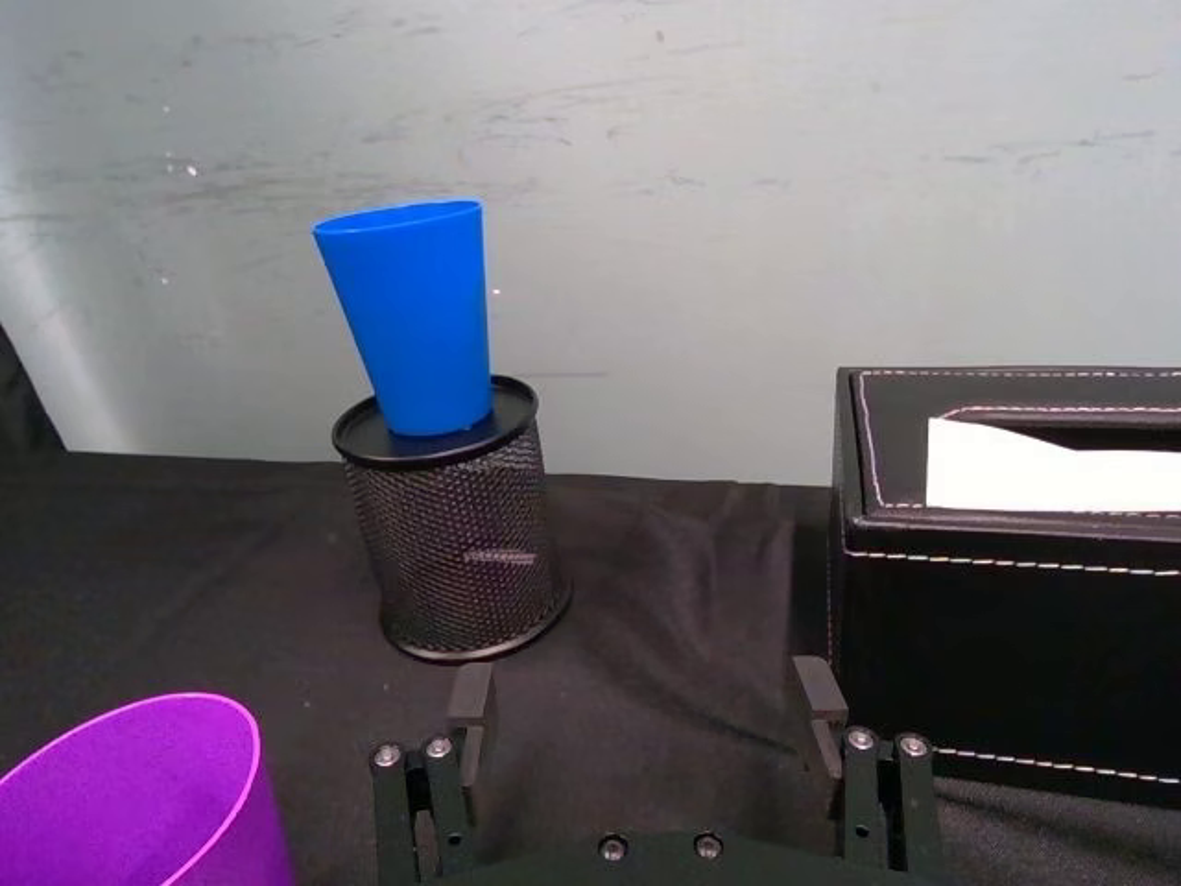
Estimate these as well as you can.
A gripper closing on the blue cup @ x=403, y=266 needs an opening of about 0.051 meters.
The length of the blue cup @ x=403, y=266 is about 0.093 meters.
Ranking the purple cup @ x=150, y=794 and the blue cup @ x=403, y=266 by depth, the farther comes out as the blue cup.
